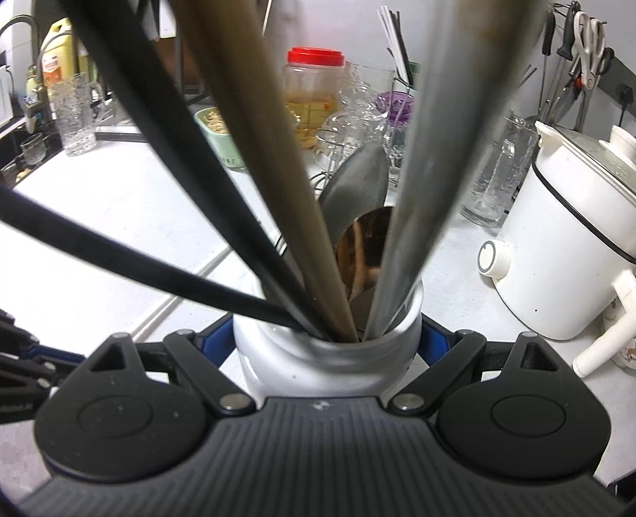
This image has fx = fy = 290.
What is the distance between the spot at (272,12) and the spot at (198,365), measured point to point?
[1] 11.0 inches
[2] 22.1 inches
2
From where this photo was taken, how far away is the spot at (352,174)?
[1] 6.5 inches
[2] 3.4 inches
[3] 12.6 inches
2
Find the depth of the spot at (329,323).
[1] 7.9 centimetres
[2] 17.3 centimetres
1
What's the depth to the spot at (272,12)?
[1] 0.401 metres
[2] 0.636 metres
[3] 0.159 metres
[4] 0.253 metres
1
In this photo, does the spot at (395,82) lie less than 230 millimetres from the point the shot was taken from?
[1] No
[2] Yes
1
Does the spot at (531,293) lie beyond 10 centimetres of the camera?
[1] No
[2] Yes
2
